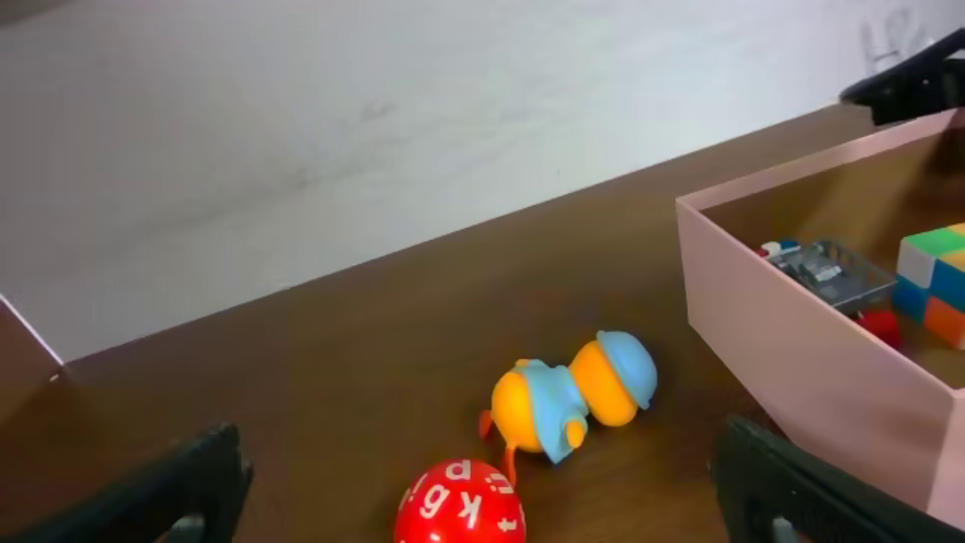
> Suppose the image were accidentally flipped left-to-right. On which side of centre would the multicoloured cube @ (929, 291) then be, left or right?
Left.
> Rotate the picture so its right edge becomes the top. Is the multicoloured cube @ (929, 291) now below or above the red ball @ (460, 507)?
Above.
